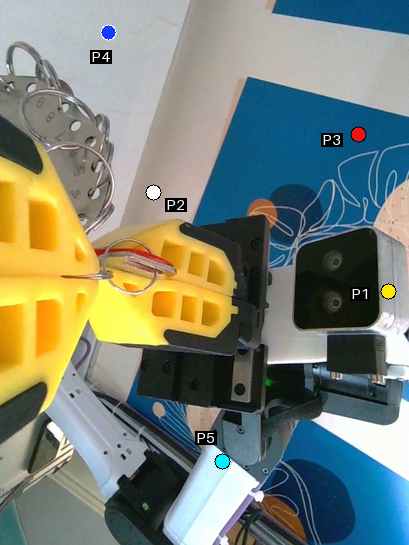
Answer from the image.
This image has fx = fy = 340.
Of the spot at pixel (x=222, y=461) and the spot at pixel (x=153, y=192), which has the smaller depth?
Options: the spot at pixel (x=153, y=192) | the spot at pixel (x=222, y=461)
the spot at pixel (x=222, y=461)
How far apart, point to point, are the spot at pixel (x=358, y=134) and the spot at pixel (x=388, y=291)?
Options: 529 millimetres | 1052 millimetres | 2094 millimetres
529 millimetres
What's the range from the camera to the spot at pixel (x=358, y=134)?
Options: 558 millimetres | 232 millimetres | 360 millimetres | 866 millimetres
558 millimetres
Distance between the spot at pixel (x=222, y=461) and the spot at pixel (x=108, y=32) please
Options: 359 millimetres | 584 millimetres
584 millimetres
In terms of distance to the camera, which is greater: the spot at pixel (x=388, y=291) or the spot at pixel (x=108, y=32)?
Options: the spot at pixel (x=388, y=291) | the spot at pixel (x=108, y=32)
the spot at pixel (x=108, y=32)
